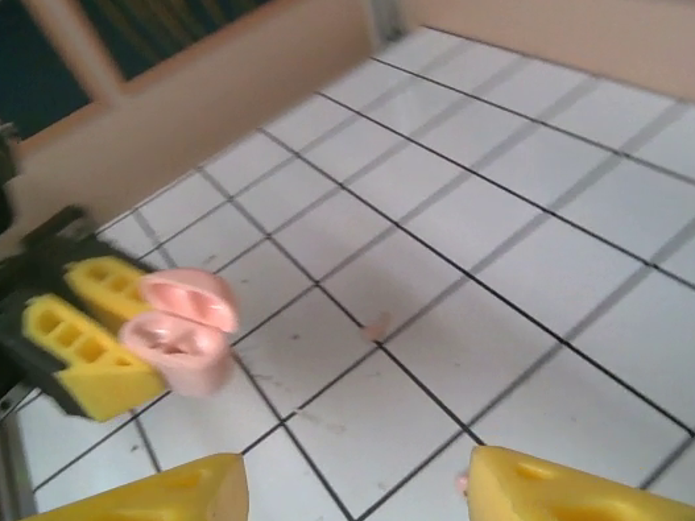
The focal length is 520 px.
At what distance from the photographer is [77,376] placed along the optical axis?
20.0 centimetres

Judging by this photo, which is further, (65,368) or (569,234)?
(569,234)

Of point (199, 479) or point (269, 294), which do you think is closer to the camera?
point (199, 479)

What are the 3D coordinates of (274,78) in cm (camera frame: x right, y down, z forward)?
(-10.8, -27.0, 78.5)

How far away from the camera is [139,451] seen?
0.421 m

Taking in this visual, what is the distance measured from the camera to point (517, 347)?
1.289ft

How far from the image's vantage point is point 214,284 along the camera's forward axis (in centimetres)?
20.6

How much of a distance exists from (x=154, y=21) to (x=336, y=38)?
0.903 ft

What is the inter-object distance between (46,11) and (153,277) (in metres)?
0.546

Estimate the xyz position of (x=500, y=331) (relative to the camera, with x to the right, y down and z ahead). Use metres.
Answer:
(0.120, 0.056, 0.407)

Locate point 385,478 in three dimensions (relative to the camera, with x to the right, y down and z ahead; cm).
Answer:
(2.6, 15.0, 35.2)

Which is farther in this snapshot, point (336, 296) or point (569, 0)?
point (569, 0)

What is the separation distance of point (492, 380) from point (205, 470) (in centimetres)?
33.2

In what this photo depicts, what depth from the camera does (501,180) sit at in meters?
0.525

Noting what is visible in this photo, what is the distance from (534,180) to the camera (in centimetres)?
51.2

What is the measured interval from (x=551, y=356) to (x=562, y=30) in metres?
0.412

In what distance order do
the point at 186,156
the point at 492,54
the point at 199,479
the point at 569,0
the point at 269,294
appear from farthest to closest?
the point at 186,156
the point at 492,54
the point at 569,0
the point at 269,294
the point at 199,479

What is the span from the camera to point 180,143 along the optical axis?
0.748 meters

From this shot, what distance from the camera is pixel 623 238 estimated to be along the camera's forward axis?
436 millimetres

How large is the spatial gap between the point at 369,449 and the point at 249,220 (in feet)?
1.029

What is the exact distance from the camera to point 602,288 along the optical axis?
0.408m

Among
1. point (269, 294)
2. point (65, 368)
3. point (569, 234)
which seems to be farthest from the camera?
point (269, 294)

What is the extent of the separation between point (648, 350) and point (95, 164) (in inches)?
26.38
